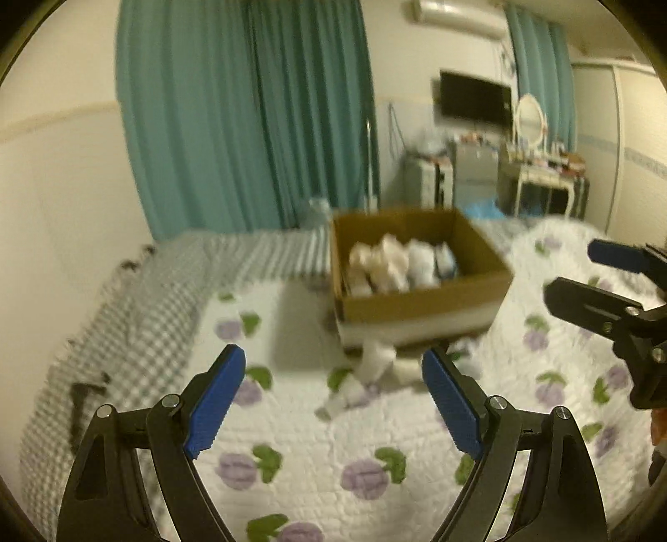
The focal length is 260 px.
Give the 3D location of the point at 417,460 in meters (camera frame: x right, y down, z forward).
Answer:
(0.088, 0.181, 0.202)

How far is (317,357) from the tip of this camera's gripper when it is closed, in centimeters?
20.3

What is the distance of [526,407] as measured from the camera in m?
0.207

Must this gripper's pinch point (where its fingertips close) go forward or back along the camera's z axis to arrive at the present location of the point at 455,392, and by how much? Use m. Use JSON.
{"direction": "back", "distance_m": 0.054}

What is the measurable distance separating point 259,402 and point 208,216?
1.044m

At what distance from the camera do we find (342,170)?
2.066 metres

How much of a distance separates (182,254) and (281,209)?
5.780 feet

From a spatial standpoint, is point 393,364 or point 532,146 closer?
point 393,364

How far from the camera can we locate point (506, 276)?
0.804ft

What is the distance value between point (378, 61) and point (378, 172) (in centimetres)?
100.5

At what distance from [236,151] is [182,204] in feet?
2.168

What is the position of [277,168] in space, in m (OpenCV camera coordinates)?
(-0.450, -0.944, 1.992)

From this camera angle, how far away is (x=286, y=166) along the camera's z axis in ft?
6.622

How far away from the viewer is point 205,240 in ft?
2.050

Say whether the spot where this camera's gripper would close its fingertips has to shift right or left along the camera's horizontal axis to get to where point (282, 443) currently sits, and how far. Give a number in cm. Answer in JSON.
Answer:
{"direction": "left", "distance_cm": 5.0}

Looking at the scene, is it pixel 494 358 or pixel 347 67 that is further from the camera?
pixel 347 67

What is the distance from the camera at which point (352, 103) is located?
1.751 metres

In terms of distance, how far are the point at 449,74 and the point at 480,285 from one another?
86.04 inches

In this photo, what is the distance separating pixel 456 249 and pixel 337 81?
2018mm

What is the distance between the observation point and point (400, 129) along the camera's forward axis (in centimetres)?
179.8

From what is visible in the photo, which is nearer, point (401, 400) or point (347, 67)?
point (401, 400)

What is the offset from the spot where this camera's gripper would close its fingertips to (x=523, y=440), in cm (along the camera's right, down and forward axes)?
(6.3, 1.7, -7.8)

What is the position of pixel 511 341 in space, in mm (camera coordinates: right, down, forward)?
(258, 86, 293)

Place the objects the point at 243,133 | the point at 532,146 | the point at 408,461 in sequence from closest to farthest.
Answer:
the point at 408,461 → the point at 243,133 → the point at 532,146

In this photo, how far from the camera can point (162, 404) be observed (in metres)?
0.065

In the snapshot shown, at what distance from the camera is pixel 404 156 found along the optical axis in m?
1.919

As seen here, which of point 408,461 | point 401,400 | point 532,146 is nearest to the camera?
point 408,461
